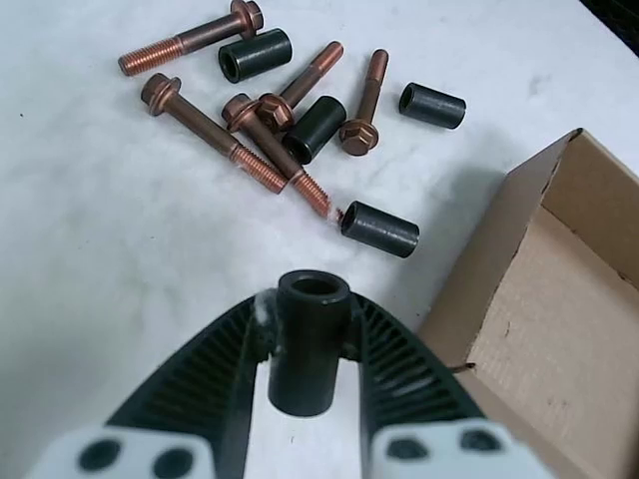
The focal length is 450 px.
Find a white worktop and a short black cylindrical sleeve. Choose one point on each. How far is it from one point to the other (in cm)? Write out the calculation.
White worktop: pixel (91, 230), depth ≈ 18.3 cm
Short black cylindrical sleeve: pixel (307, 349), depth ≈ 11.6 cm
Difference across the image ≈ 9.6 cm
Depth difference = 18.3 - 11.6 = 6.7 cm
Straight-line distance = √(difference across the image² + depth difference²) = √(9.6² + 6.7²) = 11.7 cm
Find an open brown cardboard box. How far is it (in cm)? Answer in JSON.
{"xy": [559, 300], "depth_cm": 26.3}
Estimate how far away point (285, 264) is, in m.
0.208
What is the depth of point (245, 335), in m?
0.110
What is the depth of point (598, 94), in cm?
36.5
